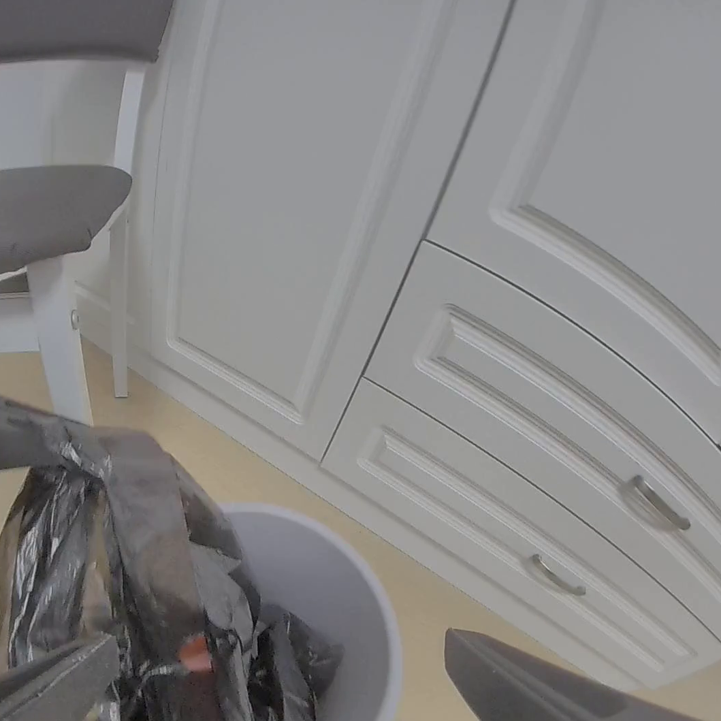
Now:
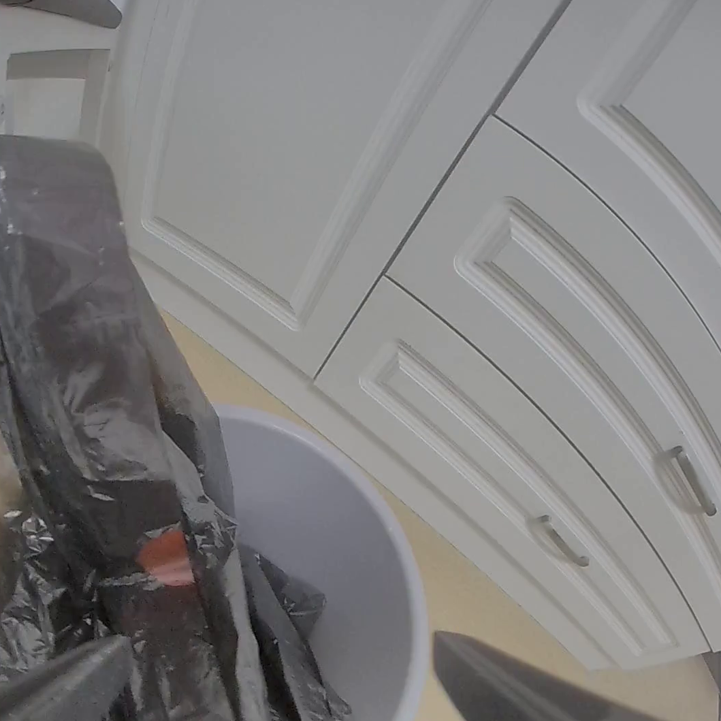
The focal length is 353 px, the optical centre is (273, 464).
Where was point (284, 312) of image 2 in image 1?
[290, 411]
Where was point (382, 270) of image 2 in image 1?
[361, 373]
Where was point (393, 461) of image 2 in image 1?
[397, 524]
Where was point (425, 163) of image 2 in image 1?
[380, 286]
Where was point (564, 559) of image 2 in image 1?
[562, 591]
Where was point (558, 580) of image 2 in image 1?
[564, 611]
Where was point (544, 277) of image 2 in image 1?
[487, 361]
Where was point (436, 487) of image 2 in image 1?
[437, 542]
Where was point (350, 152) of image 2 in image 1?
[323, 285]
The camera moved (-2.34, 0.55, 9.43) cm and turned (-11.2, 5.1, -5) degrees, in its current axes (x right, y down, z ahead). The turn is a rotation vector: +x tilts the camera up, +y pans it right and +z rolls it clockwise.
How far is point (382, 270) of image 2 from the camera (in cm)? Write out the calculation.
Match in image 1: (361, 373)
Lens distortion: too large to triangulate
Estimated depth ~ 32.8 cm
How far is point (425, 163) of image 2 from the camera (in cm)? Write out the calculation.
Match in image 1: (380, 286)
Lens distortion: too large to triangulate
Estimated depth ~ 23.6 cm
